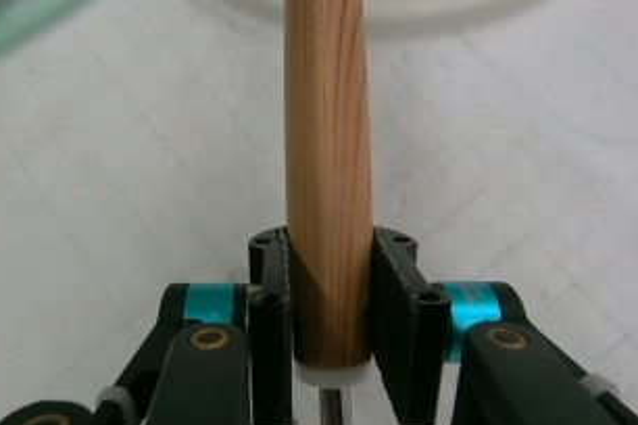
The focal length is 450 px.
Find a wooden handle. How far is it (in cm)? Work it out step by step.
Pixel: (326, 71)
Edges: (288, 185), (370, 182)
Span in pixels = √((370 − 288)² + (185 − 182)²) = 82 px
True span ≈ 1.7 cm
Distance = focal length × true span / span in pixels = 450 × 1.7 / 82 = 9.3 cm
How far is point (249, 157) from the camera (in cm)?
15.8
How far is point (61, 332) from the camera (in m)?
0.155
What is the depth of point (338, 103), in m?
0.093
